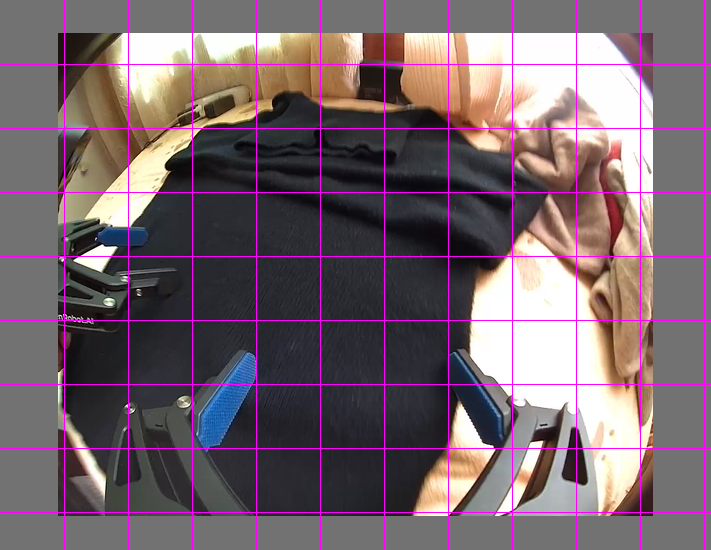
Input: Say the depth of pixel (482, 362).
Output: 11 centimeters
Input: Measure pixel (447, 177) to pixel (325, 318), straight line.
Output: 12 centimeters
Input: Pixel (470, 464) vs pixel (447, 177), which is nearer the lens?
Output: Pixel (470, 464)
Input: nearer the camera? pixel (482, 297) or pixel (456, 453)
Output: Pixel (456, 453)
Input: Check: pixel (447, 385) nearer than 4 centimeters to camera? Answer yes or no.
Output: No
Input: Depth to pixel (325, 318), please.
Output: 12 centimeters
